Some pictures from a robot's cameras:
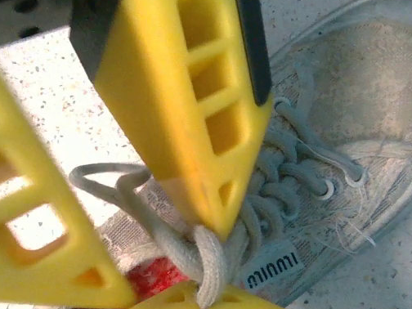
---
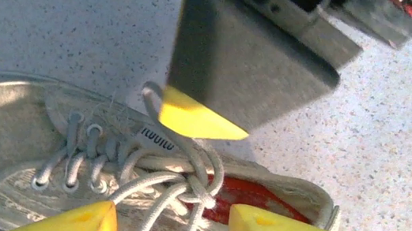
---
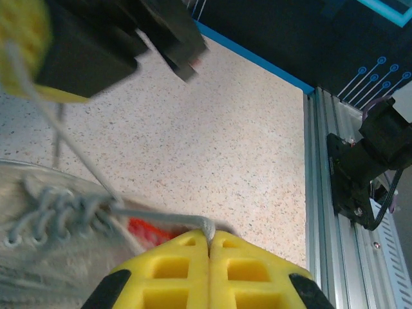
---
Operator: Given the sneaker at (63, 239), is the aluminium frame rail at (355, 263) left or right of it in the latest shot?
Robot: Right.
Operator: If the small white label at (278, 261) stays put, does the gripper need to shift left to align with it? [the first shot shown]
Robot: No.
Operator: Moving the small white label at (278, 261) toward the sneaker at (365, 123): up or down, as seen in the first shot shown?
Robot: Up.
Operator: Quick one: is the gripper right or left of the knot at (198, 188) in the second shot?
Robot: Left.
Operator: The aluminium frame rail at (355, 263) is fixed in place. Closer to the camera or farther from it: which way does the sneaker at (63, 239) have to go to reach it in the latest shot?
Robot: Farther.
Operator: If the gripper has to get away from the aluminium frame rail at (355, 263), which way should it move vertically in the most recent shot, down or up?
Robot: Up.
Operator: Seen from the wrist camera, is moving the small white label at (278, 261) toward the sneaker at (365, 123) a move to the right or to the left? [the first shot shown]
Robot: Right.
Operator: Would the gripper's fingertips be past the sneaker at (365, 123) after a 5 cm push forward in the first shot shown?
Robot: No.
